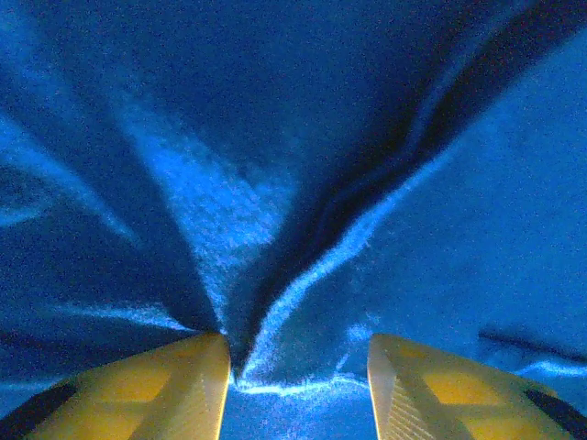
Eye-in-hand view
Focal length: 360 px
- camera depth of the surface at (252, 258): 3.6 inches
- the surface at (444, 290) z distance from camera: 5.1 inches
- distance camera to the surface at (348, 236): 3.7 inches
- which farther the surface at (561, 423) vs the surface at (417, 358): the surface at (417, 358)
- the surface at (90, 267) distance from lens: 3.0 inches
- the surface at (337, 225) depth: 3.6 inches
